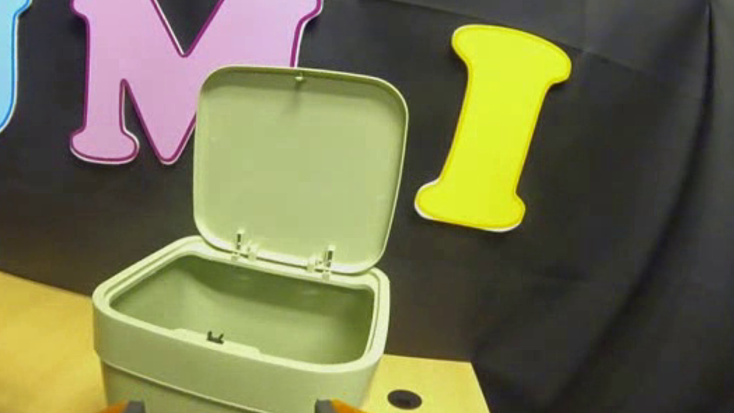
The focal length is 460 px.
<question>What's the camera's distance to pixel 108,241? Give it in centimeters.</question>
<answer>61.2 centimeters from the camera.</answer>
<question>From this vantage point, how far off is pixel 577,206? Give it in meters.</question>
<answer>It's 0.611 meters away.</answer>
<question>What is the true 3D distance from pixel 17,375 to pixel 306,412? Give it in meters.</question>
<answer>Somewhere around 0.474 meters.</answer>
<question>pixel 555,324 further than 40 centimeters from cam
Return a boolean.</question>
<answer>true</answer>
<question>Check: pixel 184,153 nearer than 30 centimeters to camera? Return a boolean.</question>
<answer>false</answer>
